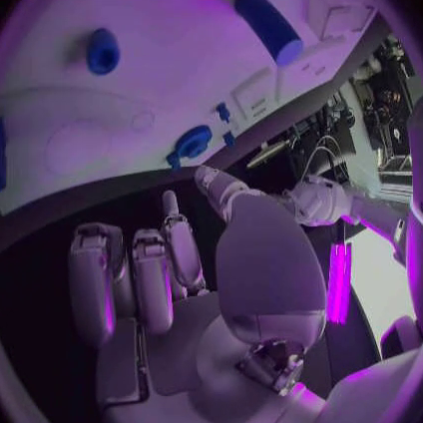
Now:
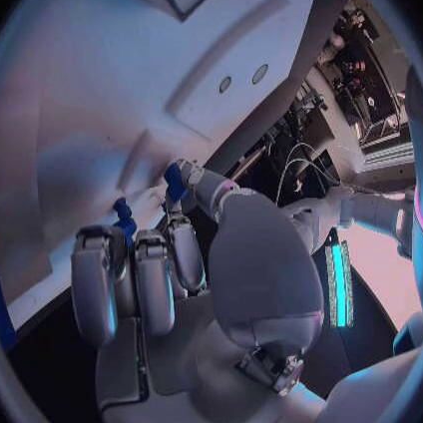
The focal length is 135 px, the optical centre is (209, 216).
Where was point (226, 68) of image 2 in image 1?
[307, 62]
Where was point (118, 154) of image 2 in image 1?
[251, 72]
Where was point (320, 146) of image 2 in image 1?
[342, 156]
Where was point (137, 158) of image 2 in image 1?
[255, 82]
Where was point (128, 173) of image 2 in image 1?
[244, 88]
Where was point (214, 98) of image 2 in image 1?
[295, 74]
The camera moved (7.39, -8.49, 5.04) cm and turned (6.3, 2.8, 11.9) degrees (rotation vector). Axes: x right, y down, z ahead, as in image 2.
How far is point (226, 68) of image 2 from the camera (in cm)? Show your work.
In image 1: (307, 62)
Lens distortion: too large to triangulate
Estimated depth ~ 7.2 cm
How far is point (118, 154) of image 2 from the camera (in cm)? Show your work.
In image 1: (251, 72)
Lens distortion: too large to triangulate
Estimated depth ~ 7.4 cm
